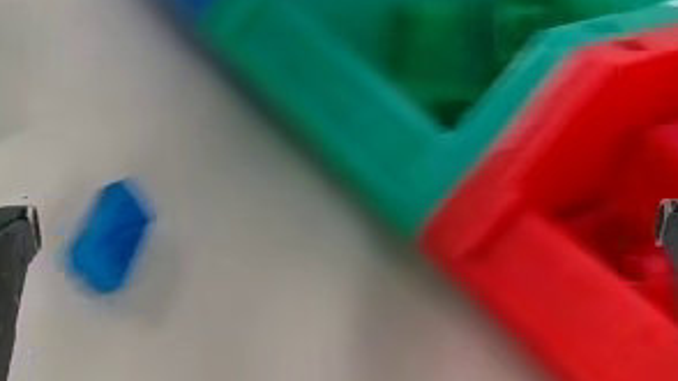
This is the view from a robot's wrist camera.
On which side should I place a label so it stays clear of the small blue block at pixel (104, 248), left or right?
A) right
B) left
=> A
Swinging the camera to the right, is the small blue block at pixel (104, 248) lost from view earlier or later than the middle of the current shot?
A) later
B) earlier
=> B
